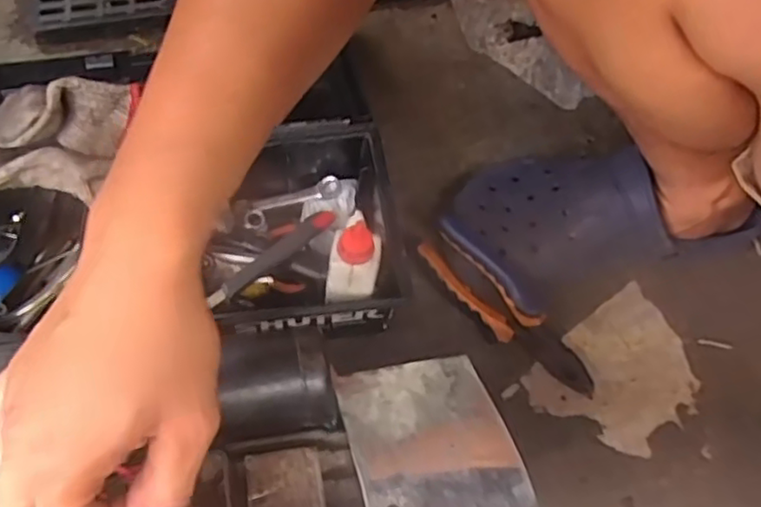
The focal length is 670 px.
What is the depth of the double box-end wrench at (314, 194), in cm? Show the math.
Edge pixels: (243, 220), (341, 186)
Actual size across the view ≈ 9.7 cm
Size in pixels = sqrt((341 - 243)^2 + (220 - 186)^2) = 104 px
Depth = focal length * actual size / size in pixels = 670 * 9.7 / 104 = 62.5 cm
